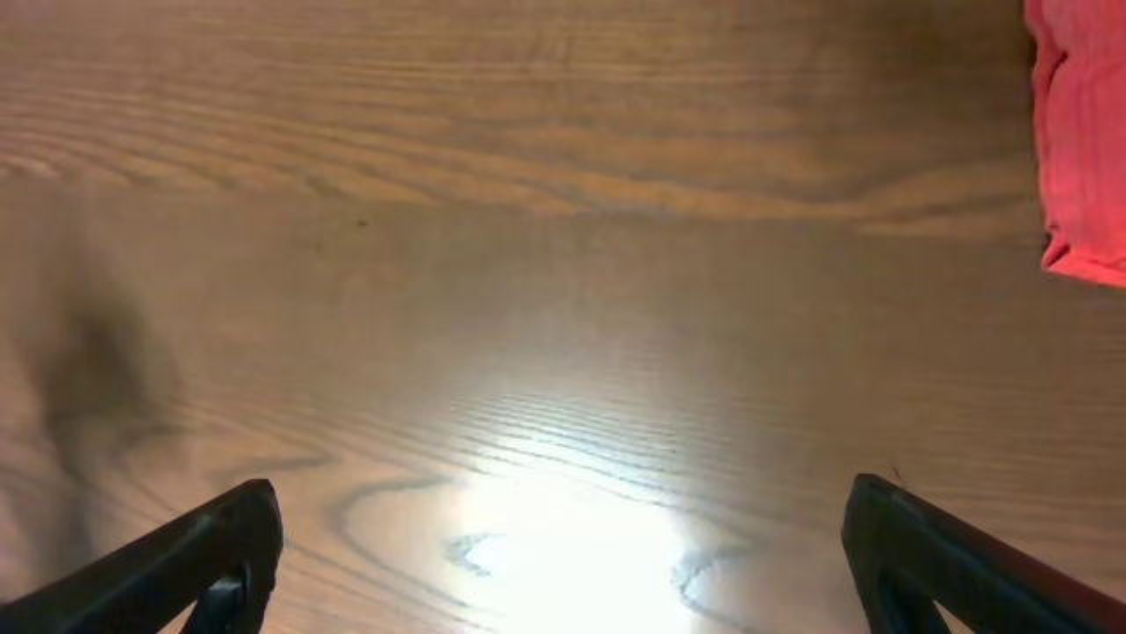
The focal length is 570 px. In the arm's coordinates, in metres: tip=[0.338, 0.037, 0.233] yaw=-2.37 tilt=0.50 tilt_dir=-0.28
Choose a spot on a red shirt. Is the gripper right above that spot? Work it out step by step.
Red shirt: pixel (1075, 143)
Where the gripper would land: (672, 376)
Offset right in the image ≈ 0.192 m
Offset up in the image ≈ 0.119 m
Image right, in the arm's axes = (cos(yaw), sin(yaw)) = (cos(-2.37), sin(-2.37)) = (-0.717, -0.697)
Image up, in the arm's axes = (-sin(yaw), cos(yaw)) = (0.697, -0.717)
Move = offset right × image right + offset up × image up = 0.192 × (-0.717, -0.697) + 0.119 × (0.697, -0.717) = (-0.055, -0.219) m
Goal = tip + move = (0.338, 0.037) + (-0.055, -0.219) = (0.283, -0.182) m
Distance to move = √((-0.055)² + (-0.219)²) = 0.226 m
Lined up (within 0.02 m)? 0.226 ≥ 0.02, so no
